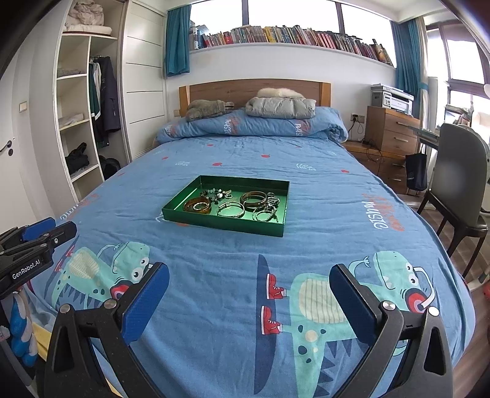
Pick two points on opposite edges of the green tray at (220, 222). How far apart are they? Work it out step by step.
True size ≈ 31.0 cm
Edges: (175, 195), (287, 209)
Apparent size = √((287 - 175)² + (209 - 195)²) = 113 px
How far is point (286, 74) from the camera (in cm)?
151.4
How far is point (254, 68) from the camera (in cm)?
152.1
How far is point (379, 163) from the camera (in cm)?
144.1
